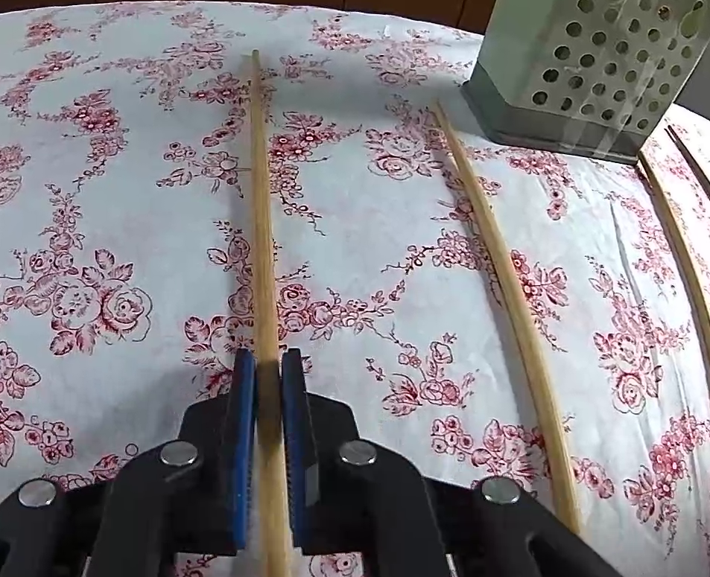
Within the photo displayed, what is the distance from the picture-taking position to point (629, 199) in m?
0.233

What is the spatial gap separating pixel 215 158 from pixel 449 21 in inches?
54.69

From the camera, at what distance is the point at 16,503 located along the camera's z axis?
55mm

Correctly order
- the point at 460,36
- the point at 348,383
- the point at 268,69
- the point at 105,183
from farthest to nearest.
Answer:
the point at 460,36, the point at 268,69, the point at 105,183, the point at 348,383

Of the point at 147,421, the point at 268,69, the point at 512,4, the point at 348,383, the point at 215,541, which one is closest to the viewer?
the point at 215,541

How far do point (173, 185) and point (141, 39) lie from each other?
0.133 m

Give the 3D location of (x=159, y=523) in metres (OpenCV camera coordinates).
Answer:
(-0.028, 0.037, 0.059)

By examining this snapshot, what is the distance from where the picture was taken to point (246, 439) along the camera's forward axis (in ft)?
0.284

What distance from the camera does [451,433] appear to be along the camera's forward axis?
0.133 meters

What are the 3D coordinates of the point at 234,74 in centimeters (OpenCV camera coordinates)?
(-6.0, -11.1, 21.4)

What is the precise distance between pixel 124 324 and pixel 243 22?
0.217 metres

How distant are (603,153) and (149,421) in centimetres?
27.8

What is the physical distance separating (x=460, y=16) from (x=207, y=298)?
1453mm

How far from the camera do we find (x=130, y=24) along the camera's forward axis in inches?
9.01

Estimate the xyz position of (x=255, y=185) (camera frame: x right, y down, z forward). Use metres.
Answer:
(-0.038, -0.040, 0.170)

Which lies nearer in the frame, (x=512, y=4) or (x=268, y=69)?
(x=512, y=4)

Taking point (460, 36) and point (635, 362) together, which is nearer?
point (635, 362)

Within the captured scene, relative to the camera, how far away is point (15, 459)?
0.309 feet

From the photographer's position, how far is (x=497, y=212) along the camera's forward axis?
0.195m

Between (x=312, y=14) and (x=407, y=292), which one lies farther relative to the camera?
(x=312, y=14)

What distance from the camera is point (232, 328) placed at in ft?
0.445

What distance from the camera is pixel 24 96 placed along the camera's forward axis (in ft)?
0.579

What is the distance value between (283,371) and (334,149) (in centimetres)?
11.5
